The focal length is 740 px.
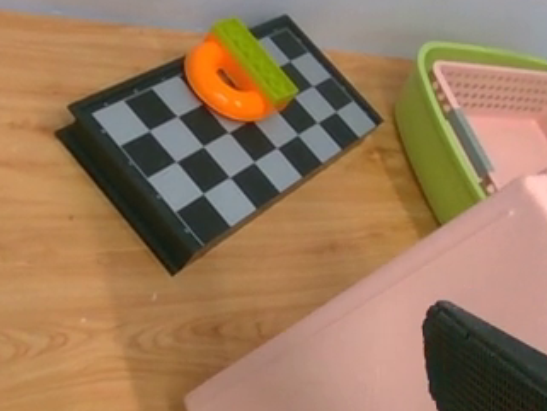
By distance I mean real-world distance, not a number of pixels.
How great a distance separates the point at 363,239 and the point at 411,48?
0.322 meters

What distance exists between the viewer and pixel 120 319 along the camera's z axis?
54.7 cm

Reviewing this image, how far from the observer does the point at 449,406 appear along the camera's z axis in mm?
135

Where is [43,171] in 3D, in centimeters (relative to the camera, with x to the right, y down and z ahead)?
(-18.7, -2.7, 58.2)

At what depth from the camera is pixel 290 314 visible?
2.090 ft

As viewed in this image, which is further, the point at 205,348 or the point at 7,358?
the point at 205,348

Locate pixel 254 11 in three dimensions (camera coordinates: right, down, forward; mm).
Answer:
(-22, -205, 783)

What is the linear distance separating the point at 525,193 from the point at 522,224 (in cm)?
1.6

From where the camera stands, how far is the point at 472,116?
947mm

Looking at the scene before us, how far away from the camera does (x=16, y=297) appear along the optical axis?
1.680 ft

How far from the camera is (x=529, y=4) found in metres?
0.951

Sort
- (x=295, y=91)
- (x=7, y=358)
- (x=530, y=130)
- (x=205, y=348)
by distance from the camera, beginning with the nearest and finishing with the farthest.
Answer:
(x=7, y=358)
(x=205, y=348)
(x=295, y=91)
(x=530, y=130)

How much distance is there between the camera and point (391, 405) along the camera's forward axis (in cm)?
41.0

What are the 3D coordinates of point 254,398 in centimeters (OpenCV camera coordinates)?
(-1.3, 12.1, 46.2)

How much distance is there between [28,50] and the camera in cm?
64.1

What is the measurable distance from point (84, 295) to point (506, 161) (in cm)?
59.6

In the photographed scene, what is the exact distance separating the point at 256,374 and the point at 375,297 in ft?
0.309

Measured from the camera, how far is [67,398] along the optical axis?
0.493m

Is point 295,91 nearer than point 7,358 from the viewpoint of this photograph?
No

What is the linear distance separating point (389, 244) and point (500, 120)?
1.061ft

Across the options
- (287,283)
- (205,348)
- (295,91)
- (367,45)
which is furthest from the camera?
(367,45)

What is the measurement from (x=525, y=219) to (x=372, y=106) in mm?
495

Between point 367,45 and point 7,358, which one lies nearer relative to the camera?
point 7,358
